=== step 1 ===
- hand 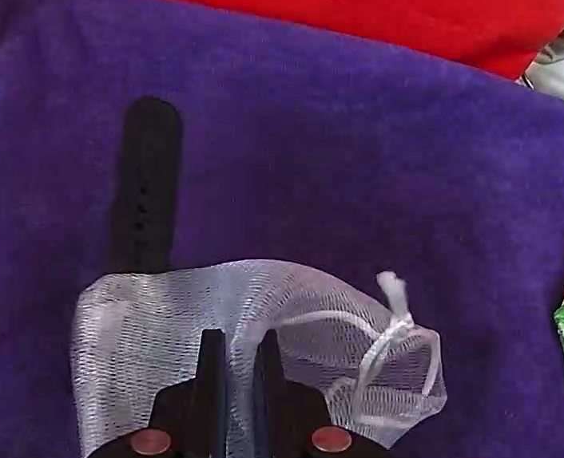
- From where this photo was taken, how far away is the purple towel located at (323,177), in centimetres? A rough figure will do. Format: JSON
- {"value_cm": 19}
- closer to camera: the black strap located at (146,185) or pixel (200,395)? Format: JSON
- {"value": "pixel (200,395)"}
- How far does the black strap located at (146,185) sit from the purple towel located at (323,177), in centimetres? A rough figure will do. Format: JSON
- {"value_cm": 7}
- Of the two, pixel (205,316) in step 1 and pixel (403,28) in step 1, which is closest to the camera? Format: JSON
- {"value": "pixel (205,316) in step 1"}
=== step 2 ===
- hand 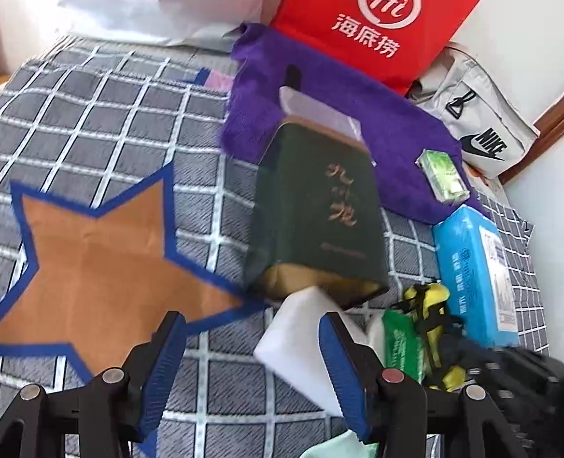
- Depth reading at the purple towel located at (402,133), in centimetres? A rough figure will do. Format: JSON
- {"value_cm": 40}
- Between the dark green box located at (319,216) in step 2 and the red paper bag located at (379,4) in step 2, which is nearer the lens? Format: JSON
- {"value": "dark green box"}
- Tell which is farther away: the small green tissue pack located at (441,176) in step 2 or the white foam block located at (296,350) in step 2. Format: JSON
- {"value": "small green tissue pack"}
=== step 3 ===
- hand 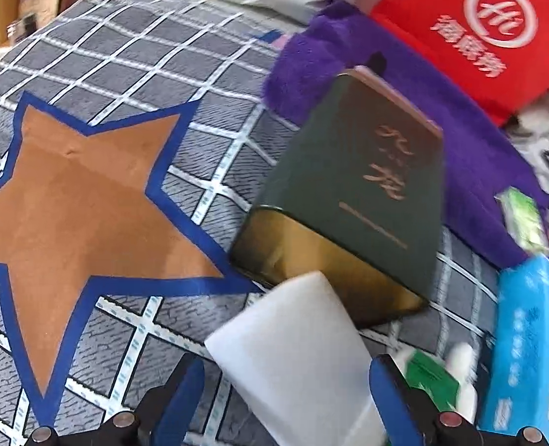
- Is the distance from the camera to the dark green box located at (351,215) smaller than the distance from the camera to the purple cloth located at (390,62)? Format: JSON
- {"value": true}
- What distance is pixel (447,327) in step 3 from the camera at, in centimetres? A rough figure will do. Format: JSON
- {"value_cm": 18}
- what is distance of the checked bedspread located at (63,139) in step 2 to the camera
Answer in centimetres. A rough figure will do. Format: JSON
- {"value_cm": 18}
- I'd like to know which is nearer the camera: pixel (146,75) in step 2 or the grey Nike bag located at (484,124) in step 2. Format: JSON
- {"value": "pixel (146,75) in step 2"}
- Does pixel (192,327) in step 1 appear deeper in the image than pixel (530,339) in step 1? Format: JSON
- {"value": false}
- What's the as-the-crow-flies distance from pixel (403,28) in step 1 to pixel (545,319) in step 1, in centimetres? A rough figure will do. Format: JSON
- {"value_cm": 15}
